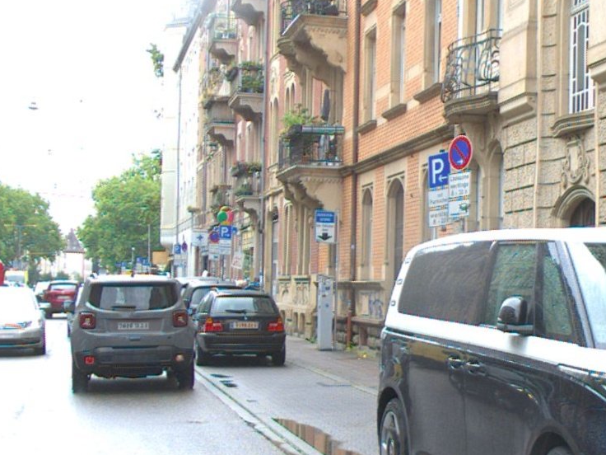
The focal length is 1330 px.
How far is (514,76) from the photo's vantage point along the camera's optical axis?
19.4m

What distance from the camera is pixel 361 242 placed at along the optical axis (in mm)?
31112

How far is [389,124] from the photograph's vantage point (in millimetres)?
28464

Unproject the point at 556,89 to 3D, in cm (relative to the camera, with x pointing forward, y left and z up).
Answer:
(1852, -355, 186)

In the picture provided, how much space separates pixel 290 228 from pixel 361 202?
36.8 ft

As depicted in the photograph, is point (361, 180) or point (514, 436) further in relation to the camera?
point (361, 180)

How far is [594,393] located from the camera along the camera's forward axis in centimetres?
661

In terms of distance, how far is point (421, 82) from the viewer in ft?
84.2

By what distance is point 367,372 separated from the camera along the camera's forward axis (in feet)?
78.7

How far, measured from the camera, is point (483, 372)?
7.76 meters

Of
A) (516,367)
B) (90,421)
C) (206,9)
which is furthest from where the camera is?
(206,9)

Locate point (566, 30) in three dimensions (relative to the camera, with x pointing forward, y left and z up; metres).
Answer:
(18.43, -3.68, 2.63)

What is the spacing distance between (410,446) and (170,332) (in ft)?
33.9

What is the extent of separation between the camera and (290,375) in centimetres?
2317

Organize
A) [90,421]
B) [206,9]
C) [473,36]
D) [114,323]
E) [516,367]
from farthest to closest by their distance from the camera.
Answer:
[206,9] > [473,36] > [114,323] > [90,421] > [516,367]

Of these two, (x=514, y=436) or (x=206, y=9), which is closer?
(x=514, y=436)

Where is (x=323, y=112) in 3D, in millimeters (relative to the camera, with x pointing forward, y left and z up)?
(33944, -548, 2769)

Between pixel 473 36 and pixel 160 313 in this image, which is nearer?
pixel 160 313

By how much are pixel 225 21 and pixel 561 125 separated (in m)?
45.5

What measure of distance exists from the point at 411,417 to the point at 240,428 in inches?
225

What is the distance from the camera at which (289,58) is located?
39.4m

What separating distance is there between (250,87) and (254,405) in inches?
1267

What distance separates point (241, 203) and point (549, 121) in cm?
3289
